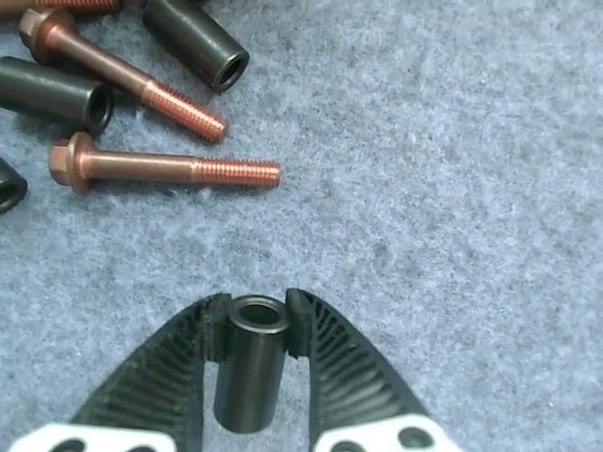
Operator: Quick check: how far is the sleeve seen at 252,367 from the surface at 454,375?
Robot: Straight line: 7.8 centimetres.
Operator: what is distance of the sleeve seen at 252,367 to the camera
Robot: I'd estimate 10.9 centimetres.
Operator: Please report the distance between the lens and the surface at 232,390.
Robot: It's 11.2 centimetres away.
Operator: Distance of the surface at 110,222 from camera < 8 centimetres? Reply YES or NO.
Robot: NO
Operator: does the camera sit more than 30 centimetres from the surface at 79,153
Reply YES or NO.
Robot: NO
